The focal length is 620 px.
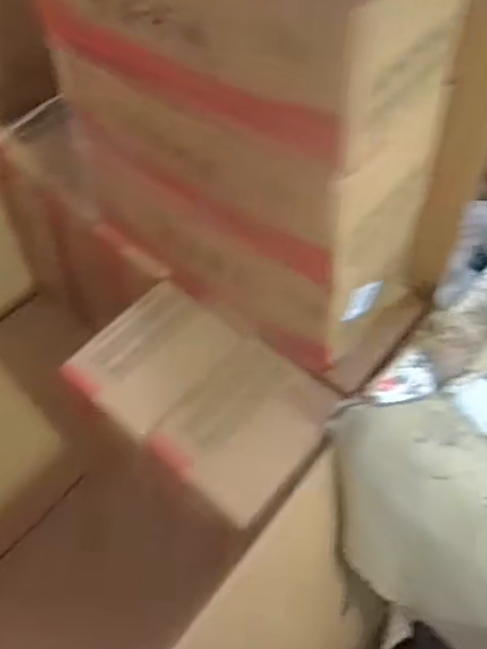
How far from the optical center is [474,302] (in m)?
0.524

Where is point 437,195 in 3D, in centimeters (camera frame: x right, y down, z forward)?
(15.8, -10.5, 49.6)

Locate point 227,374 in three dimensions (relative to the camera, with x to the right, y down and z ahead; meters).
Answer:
(-0.013, 0.042, 0.550)

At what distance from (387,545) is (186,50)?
377 millimetres

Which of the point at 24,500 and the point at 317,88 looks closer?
the point at 317,88

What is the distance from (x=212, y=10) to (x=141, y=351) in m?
0.313

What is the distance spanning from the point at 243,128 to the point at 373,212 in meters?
0.112

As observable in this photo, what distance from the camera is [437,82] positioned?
0.412 meters

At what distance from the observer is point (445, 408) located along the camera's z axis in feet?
1.517

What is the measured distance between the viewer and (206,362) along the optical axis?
56.1 centimetres

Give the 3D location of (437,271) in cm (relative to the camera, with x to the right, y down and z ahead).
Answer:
(17.3, -4.8, 55.2)

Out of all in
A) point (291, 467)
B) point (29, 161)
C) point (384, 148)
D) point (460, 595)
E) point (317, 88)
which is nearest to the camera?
point (317, 88)

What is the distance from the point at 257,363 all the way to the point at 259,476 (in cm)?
10.0

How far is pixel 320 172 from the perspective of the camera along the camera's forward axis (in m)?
0.377

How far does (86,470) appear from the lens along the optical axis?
869mm

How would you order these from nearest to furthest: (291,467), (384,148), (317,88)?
1. (317,88)
2. (384,148)
3. (291,467)

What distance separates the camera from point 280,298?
501 millimetres

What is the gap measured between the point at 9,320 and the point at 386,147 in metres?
0.755

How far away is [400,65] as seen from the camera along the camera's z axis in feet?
1.167

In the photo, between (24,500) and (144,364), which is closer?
(144,364)

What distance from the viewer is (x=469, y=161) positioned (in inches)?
18.25

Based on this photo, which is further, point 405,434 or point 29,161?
point 29,161
